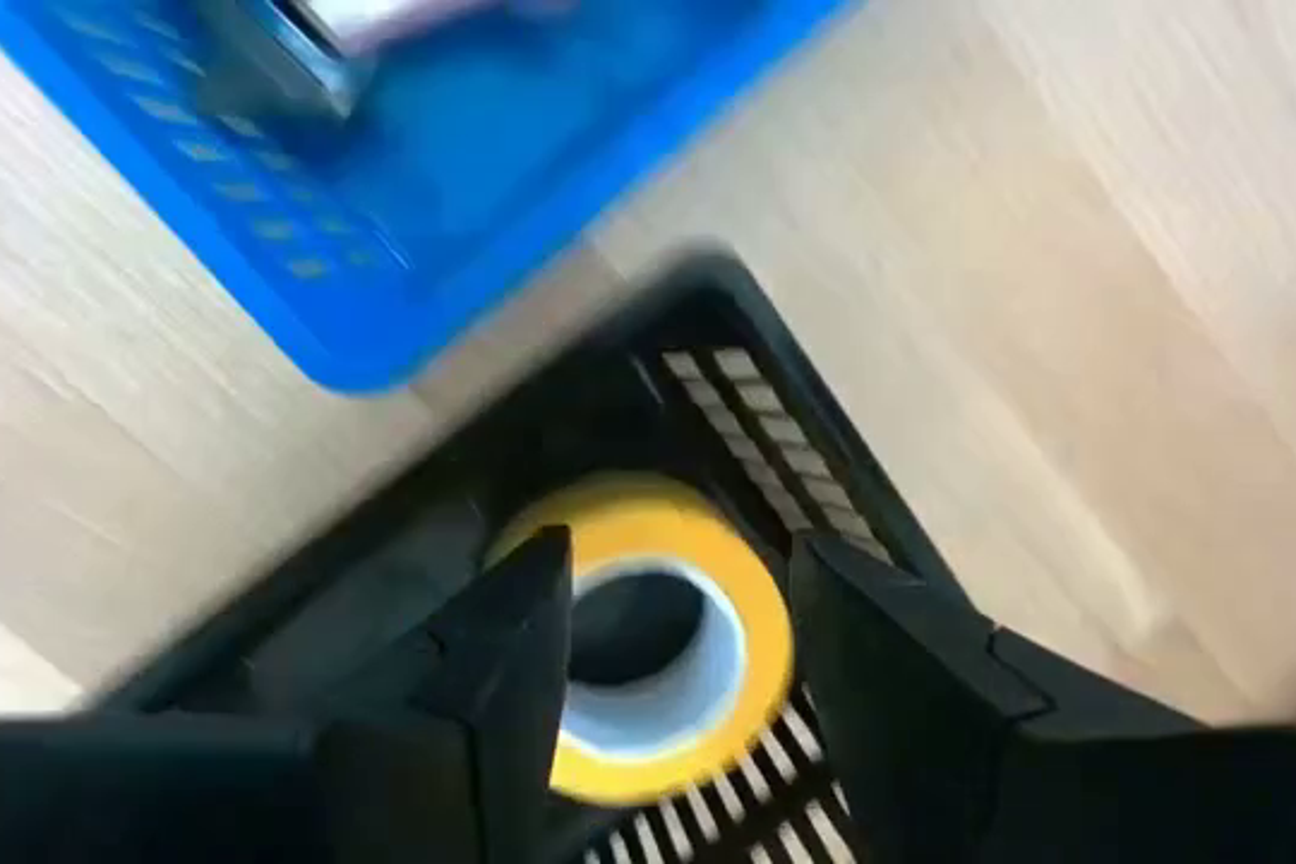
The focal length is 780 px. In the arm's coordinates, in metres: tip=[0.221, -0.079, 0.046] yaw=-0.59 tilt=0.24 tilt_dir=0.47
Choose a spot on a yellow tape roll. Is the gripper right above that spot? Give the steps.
Yellow tape roll: pixel (642, 630)
Going straight down, the gripper lands at: (649, 503)
Offset right in the image ≈ 0.002 m
Offset up in the image ≈ -0.034 m
Image right, in the arm's axes = (cos(yaw), sin(yaw)) = (cos(-0.59), sin(-0.59)) = (0.831, -0.556)
Image up, in the arm's axes = (-sin(yaw), cos(yaw)) = (0.556, 0.831)
Move = offset right × image right + offset up × image up = 0.002 × (0.831, -0.556) + (-0.034) × (0.556, 0.831) = (-0.017, -0.029) m
Goal = tip + move = (0.221, -0.079) + (-0.017, -0.029) = (0.204, -0.108) m
Distance to move = √((-0.017)² + (-0.029)²) = 0.034 m
Lined up (within 0.02 m)? 0.034 ≥ 0.02, so no
